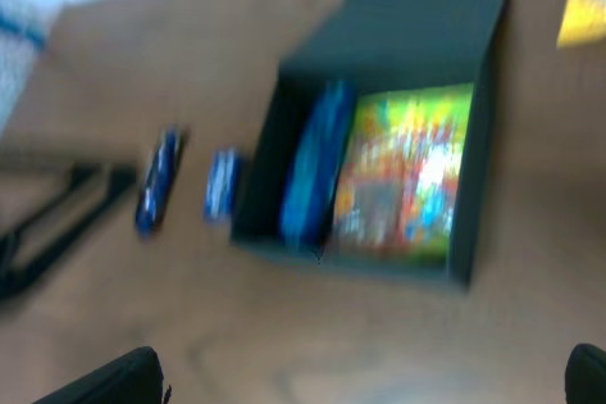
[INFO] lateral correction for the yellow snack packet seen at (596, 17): right
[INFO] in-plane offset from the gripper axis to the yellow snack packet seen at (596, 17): 21.0 centimeters to the right / 8.9 centimeters up
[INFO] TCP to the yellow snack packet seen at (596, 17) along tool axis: 33.9 centimeters
